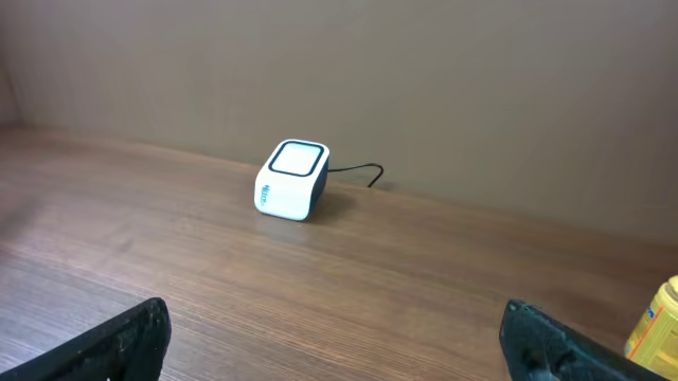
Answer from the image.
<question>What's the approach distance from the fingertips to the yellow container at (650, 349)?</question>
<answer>Around 5.8 in.</answer>
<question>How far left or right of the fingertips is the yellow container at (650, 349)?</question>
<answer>Right by 11.0 in.</answer>
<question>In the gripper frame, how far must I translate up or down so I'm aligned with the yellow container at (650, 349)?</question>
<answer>Down by 7.3 in.</answer>
